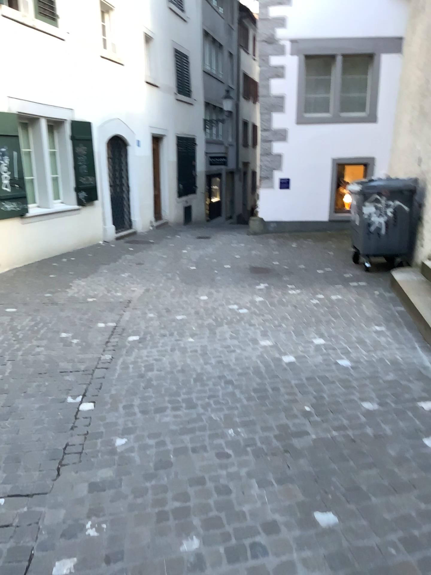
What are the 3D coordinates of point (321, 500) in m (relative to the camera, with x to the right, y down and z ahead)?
(0.47, 0.97, 2.12)

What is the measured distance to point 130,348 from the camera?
449 cm

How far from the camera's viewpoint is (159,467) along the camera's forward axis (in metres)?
2.52

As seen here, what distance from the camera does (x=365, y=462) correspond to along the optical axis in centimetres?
240

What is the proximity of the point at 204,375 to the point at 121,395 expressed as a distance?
0.66 meters

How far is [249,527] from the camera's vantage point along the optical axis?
6.54ft

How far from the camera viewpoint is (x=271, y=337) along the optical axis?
178 inches

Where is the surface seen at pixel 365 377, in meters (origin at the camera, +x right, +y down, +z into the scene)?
(1.09, 0.70, 3.46)

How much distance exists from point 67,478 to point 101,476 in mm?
172

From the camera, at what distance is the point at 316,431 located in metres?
2.76

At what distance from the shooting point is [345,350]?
4.03 metres

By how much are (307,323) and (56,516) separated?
3216 millimetres

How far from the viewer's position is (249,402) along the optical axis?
3.22 meters

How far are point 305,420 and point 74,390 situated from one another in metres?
1.74

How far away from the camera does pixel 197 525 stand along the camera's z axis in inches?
80.0

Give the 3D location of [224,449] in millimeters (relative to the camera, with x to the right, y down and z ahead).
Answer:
(55, 926, 2641)

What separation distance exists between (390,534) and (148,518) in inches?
39.8
